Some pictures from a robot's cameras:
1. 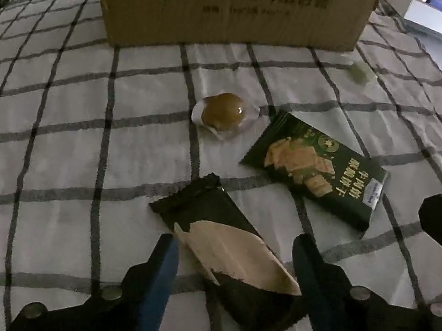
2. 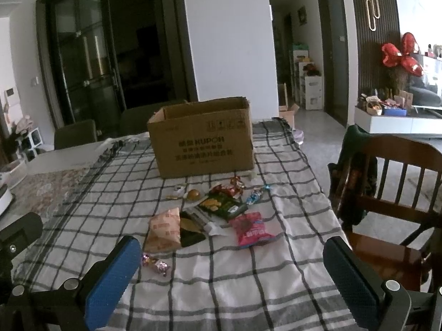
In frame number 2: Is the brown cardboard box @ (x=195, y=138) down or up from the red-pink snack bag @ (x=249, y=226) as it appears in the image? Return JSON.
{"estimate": "up"}
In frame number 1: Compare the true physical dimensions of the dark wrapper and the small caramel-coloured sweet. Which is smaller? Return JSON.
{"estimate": "small caramel-coloured sweet"}
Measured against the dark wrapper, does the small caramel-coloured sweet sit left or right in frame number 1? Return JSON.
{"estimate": "left"}
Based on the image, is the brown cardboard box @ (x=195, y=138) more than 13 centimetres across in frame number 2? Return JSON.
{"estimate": true}
